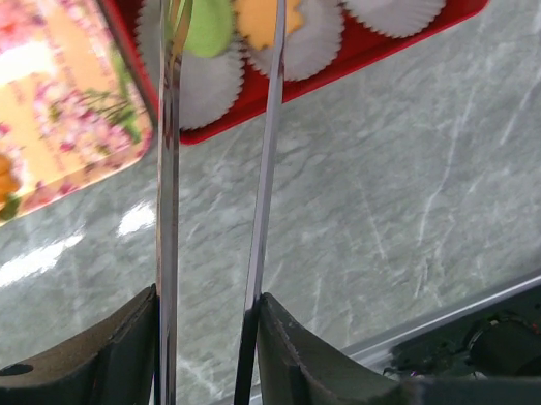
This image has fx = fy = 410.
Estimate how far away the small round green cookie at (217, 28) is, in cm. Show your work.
True span ≈ 2.7 cm
Opposite edges: (189, 28), (233, 28)
Span in pixels = 233 - 189 = 44 px
Distance = focal length × true span / span in pixels = 410 × 2.7 / 44 = 25.2 cm
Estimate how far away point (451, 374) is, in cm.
41.8
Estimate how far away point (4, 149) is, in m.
0.270
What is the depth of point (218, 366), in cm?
37.9
